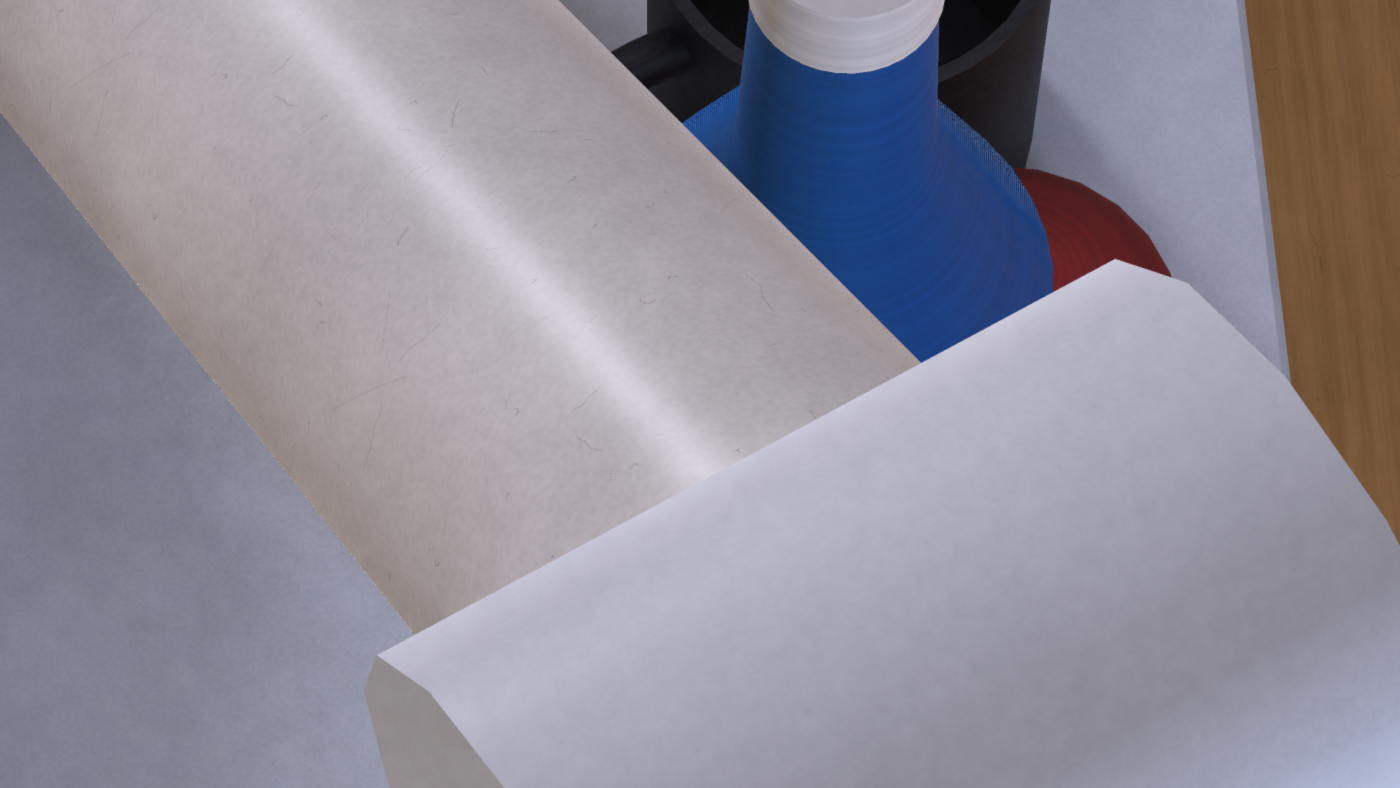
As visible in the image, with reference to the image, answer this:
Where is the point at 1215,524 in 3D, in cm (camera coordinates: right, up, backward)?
(4.6, -1.2, -51.0)

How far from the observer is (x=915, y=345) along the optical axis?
0.921m

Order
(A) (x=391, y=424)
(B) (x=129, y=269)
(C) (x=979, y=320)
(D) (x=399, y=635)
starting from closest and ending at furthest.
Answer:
(A) (x=391, y=424), (B) (x=129, y=269), (C) (x=979, y=320), (D) (x=399, y=635)

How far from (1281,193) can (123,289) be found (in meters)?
0.773

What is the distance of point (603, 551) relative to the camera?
0.526 metres

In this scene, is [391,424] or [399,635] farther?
[399,635]

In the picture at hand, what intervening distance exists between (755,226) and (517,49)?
4.0cm

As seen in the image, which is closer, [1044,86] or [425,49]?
[425,49]

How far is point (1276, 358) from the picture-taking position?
3.789 feet

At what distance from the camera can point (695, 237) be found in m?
0.574

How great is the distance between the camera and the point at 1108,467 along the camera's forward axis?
0.513 m

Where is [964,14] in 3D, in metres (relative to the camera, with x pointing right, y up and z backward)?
(0.055, 0.078, -1.184)

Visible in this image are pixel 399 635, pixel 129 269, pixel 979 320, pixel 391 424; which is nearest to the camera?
pixel 391 424

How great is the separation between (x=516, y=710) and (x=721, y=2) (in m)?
0.687

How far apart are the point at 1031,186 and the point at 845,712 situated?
607 mm

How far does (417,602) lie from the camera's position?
22.56 inches

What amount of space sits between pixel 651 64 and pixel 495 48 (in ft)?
1.625

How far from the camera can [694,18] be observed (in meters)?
1.096

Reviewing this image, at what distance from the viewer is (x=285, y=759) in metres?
1.115

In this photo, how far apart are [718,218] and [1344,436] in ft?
4.156

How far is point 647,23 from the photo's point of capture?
3.739 ft

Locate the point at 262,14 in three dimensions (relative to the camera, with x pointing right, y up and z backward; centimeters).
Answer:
(-4.7, 4.1, -62.0)

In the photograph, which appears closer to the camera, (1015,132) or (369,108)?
(369,108)
